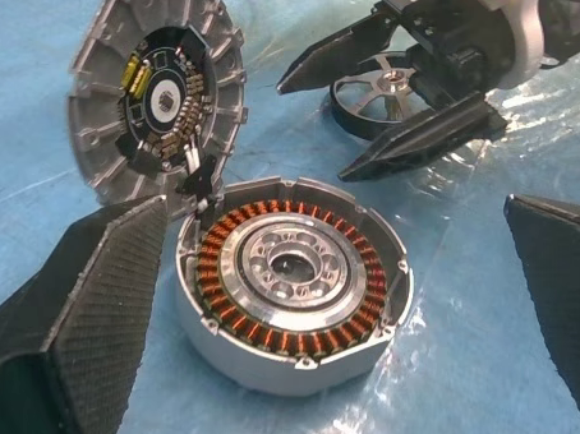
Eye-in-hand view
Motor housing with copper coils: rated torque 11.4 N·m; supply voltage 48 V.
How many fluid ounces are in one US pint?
There are 16 US fluid ounces in one US pint.
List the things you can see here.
An opened motor housing with copper coils, a metal cover with a circuit board, a black-rimmed spoked wheel, dark gripper fingers and a blue surface.
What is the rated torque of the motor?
The rated torque is 11.4 N·m.
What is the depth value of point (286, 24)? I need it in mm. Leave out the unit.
419
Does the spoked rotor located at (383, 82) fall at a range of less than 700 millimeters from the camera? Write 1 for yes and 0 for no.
1
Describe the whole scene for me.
A round silver motor housing sits open on a shiny blue surface, showing a ring of copper coils around a metal hub. Its cover, which holds a circuit board, is tilted up beside it and joined by wires. Dark gripper fingers reach in from both sides, and another gripper is near a spoked wheel at the back.
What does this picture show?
It shows an opened electric motor with copper windings on a blue surface, with robot gripper fingers around it.
